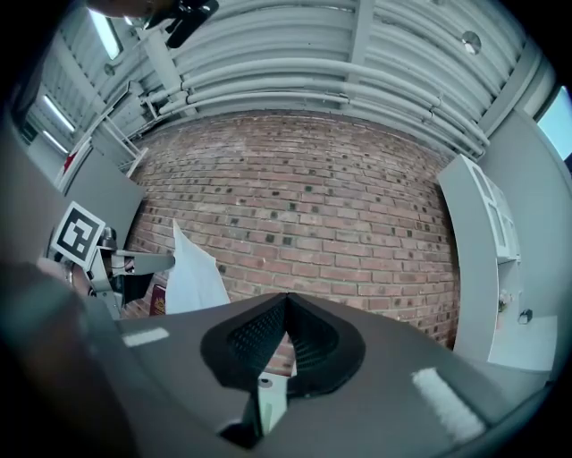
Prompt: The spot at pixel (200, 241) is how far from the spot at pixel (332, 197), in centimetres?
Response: ~70.4 centimetres

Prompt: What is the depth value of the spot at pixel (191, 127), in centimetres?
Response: Close to 104.2 centimetres.

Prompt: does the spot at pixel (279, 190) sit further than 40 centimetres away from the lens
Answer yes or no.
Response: yes

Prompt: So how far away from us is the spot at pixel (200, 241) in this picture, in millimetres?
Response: Roughly 611 millimetres.

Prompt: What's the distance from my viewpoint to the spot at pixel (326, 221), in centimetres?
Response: I'd estimate 61.8 centimetres.

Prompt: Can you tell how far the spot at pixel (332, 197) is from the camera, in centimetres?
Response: Its depth is about 66.1 centimetres.

